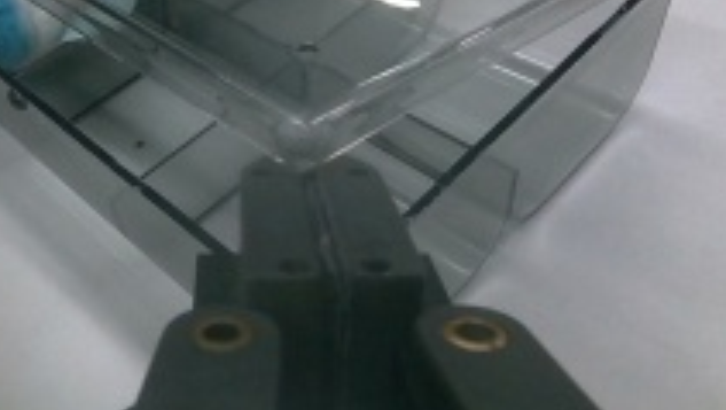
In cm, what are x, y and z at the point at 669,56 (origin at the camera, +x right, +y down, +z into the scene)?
(8.2, -4.1, 21.9)

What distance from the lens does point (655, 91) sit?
8.28 inches

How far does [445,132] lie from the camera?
0.651ft

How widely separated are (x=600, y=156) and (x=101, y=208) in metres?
0.122

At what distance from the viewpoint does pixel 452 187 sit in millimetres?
132

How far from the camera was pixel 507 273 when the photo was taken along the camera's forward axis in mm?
174

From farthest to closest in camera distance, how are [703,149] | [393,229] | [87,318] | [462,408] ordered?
[703,149] > [87,318] > [393,229] > [462,408]

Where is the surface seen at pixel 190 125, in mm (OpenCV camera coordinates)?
(-48, -22, 205)

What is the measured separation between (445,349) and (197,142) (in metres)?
0.145

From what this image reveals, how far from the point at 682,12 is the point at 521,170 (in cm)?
10.5

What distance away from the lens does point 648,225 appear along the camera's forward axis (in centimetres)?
18.1

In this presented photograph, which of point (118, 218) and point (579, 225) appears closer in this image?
point (118, 218)

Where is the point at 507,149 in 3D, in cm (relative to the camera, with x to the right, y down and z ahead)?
(2.6, -1.1, 14.6)

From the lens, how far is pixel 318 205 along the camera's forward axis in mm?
89

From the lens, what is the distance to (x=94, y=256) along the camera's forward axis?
0.179 meters

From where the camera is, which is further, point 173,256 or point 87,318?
point 87,318

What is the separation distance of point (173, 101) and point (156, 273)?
5.9 centimetres

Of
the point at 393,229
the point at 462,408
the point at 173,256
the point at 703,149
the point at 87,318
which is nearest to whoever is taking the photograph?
the point at 462,408

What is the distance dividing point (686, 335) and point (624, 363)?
0.57 inches

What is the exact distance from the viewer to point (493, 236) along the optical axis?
169mm

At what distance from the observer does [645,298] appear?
0.169m

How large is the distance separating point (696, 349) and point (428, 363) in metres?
0.111

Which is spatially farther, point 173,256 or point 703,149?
point 703,149
